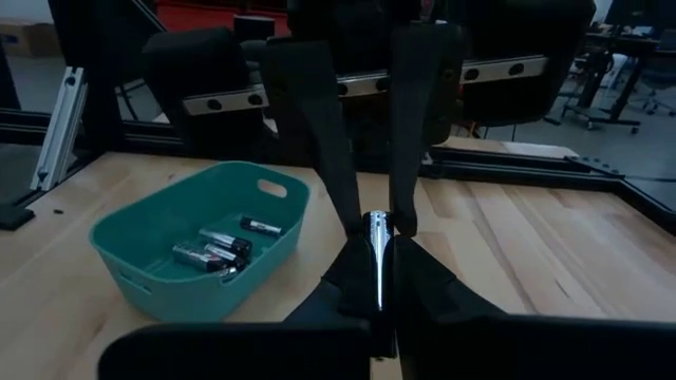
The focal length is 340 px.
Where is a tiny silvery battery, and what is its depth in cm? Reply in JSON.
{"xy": [236, 244], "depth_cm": 29.9}
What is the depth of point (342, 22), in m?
0.149
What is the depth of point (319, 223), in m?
0.363
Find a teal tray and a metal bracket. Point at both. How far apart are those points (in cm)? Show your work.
Teal tray: at (182, 295), depth ≈ 20.5 cm
Metal bracket: at (67, 115), depth ≈ 38.5 cm
Offset in the image plane ≈ 26.1 cm
Depth offset = 38.5 - 20.5 = 18.0 cm
Total distance = sqrt(offset in the image plane^2 + depth offset^2) = sqrt(26.1^2 + 18.0^2) = 31.7 cm
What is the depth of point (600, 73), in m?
3.792
